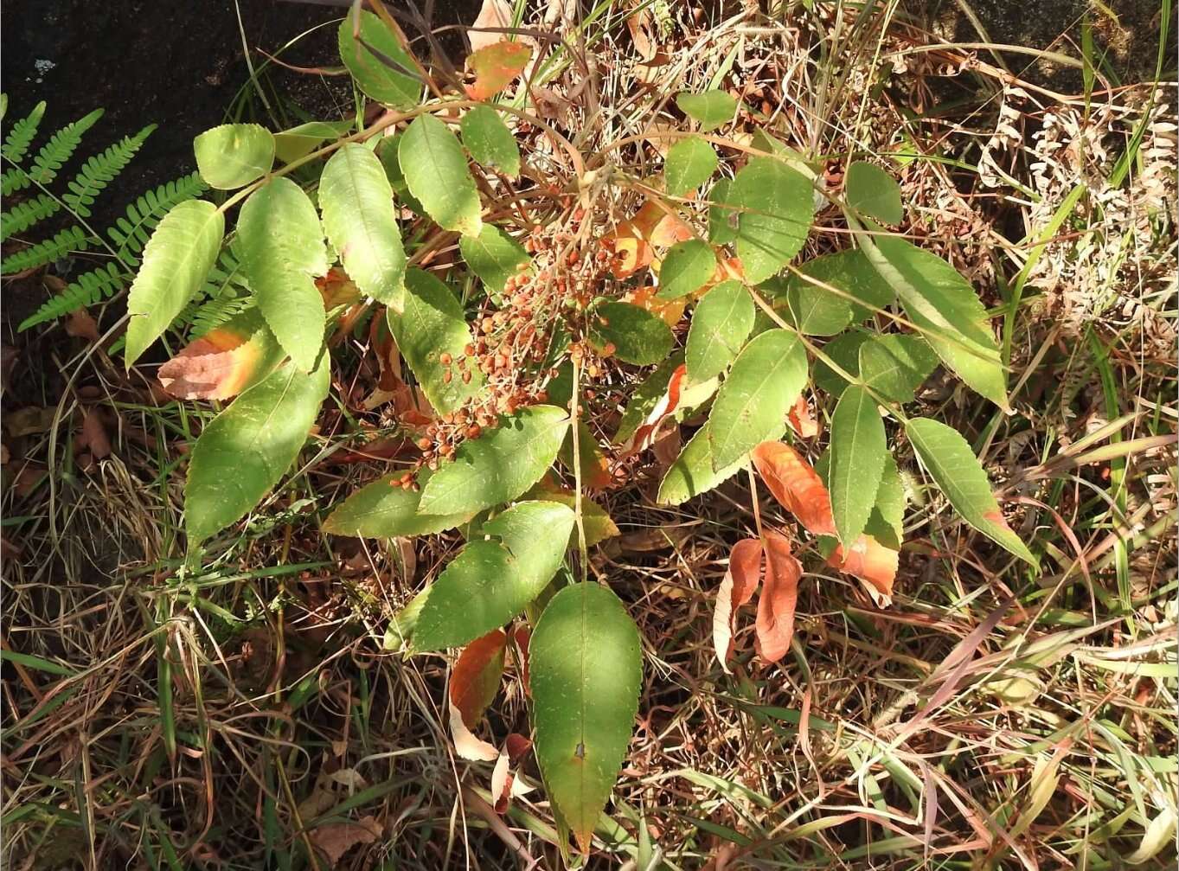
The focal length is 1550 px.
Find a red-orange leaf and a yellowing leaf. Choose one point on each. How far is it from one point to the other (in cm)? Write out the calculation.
Red-orange leaf: at (777, 598), depth ~ 58.0 cm
Yellowing leaf: at (496, 67), depth ~ 54.3 cm
Offset in the image plane ~ 21.6 cm
Depth offset = 58.0 - 54.3 = 3.7 cm
Straight-line distance = sqrt(offset in the image plane**2 + depth offset**2) = sqrt(21.6**2 + 3.7**2) = 21.9 cm
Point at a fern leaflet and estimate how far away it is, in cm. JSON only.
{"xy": [80, 293], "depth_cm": 64.6}
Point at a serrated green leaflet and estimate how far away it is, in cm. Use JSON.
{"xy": [583, 699], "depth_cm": 52.5}
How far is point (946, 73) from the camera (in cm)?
71.5
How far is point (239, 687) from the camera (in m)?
0.681
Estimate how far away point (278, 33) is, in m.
0.702
